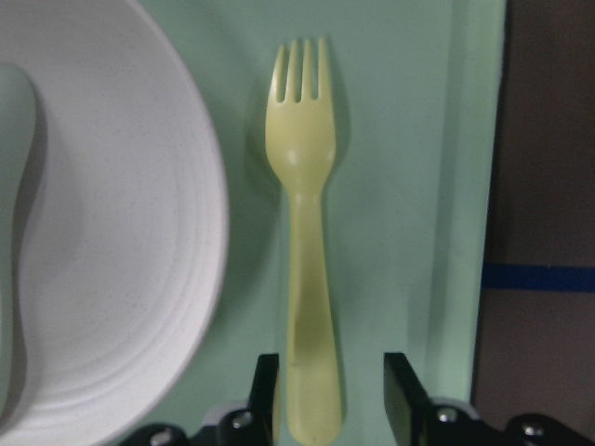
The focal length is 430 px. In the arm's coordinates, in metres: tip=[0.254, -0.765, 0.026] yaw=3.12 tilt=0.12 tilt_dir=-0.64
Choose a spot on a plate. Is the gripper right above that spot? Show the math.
Plate: pixel (121, 243)
Spot straight below the gripper: (332, 370)
Offset right in the image ≈ -0.084 m
Offset up in the image ≈ 0.051 m
Image right, in the arm's axes = (cos(yaw), sin(yaw)) = (cos(3.12), sin(3.12)) = (-1.000, 0.022)
Image up, in the arm's axes = (-sin(yaw), cos(yaw)) = (-0.022, -1.000)
Move = offset right × image right + offset up × image up = -0.084 × (-1.000, 0.022) + 0.051 × (-0.022, -1.000) = (0.083, -0.053) m
Goal = tip + move = (0.254, -0.765) + (0.083, -0.053) = (0.337, -0.818) m
Distance to move = √(0.083² + (-0.053)²) = 0.098 m
Lined up (within 0.02 m)? 0.098 ≥ 0.02, so no
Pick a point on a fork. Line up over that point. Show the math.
Fork: pixel (300, 143)
Spot straight below the gripper: (332, 370)
Offset right in the image ≈ -0.010 m
Offset up in the image ≈ 0.088 m
Image right, in the arm's axes = (cos(yaw), sin(yaw)) = (cos(3.12), sin(3.12)) = (-1.000, 0.022)
Image up, in the arm's axes = (-sin(yaw), cos(yaw)) = (-0.022, -1.000)
Move = offset right × image right + offset up × image up = -0.010 × (-1.000, 0.022) + 0.088 × (-0.022, -1.000) = (0.008, -0.088) m
Goal = tip + move = (0.254, -0.765) + (0.008, -0.088) = (0.262, -0.853) m
Distance to move = √(0.008² + (-0.088)²) = 0.088 m
Lined up to begin with (within 0.02 m)? 0.088 ≥ 0.02, so no
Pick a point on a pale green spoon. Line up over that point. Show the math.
Pale green spoon: pixel (17, 97)
Spot straight below the gripper: (332, 370)
Offset right in the image ≈ -0.113 m
Offset up in the image ≈ 0.108 m
Image right, in the arm's axes = (cos(yaw), sin(yaw)) = (cos(3.12), sin(3.12)) = (-1.000, 0.022)
Image up, in the arm's axes = (-sin(yaw), cos(yaw)) = (-0.022, -1.000)
Move = offset right × image right + offset up × image up = -0.113 × (-1.000, 0.022) + 0.108 × (-0.022, -1.000) = (0.111, -0.110) m
Goal = tip + move = (0.254, -0.765) + (0.111, -0.110) = (0.365, -0.875) m
Distance to move = √(0.111² + (-0.110)²) = 0.156 m
Lined up to begin with (within 0.02 m)? 0.156 ≥ 0.02, so no
